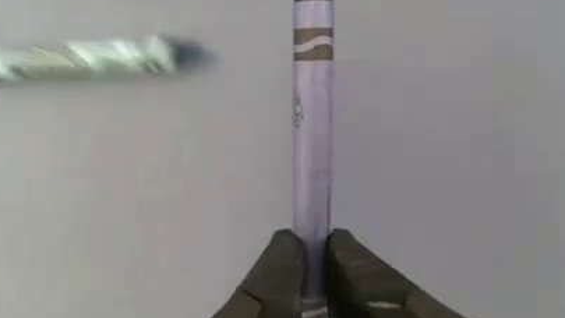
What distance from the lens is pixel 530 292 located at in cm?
13.8

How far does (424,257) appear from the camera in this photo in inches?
5.60

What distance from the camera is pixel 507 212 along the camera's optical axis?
0.138 metres

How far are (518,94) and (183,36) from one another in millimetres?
104

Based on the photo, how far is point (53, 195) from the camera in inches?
6.33

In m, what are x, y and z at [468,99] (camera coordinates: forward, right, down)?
(0.138, 0.055, -0.017)

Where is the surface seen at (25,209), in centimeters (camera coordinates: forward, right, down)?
(16.3, -9.4, 1.9)

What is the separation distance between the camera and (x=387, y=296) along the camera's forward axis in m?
0.072

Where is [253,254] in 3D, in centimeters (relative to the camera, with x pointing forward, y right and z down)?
(15.1, -1.0, 3.2)

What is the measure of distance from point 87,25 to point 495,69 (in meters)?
0.132

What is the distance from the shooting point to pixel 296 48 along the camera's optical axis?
0.097 meters

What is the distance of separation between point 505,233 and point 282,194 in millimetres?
69

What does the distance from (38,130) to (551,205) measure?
171 mm

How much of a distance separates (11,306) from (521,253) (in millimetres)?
179

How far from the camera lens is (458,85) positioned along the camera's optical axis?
0.138m

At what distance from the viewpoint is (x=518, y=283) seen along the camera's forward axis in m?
0.138

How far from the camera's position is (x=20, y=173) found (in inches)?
6.40

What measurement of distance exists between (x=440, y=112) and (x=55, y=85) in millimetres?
129
